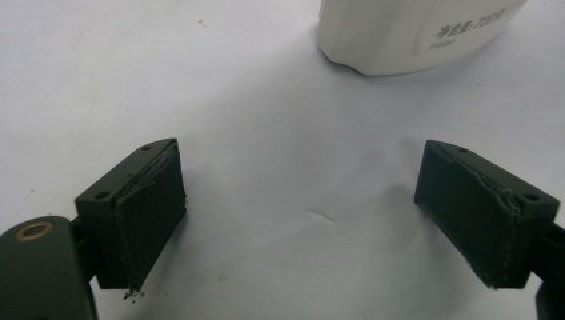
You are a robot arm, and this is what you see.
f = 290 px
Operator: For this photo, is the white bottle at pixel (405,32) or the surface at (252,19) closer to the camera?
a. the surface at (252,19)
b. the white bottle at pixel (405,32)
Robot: b
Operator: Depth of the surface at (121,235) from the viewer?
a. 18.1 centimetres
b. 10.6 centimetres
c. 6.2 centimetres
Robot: c
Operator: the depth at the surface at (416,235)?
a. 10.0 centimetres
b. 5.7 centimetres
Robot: a
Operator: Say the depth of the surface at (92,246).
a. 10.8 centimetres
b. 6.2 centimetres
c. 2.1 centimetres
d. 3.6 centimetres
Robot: b
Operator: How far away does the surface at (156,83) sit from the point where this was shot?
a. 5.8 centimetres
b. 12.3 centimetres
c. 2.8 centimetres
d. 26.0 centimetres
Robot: b
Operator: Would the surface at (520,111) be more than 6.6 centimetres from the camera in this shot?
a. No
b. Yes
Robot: b
